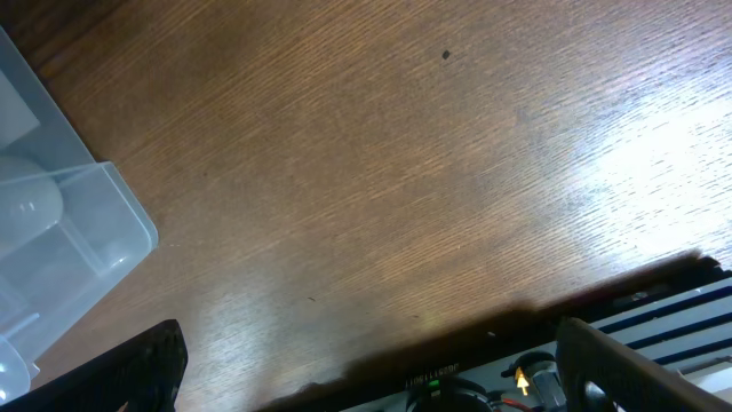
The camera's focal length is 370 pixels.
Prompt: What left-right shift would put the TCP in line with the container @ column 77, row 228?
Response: left by 230 millimeters

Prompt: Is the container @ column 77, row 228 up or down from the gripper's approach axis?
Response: down

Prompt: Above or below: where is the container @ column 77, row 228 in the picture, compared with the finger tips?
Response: above

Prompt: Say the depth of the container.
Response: 294 millimeters

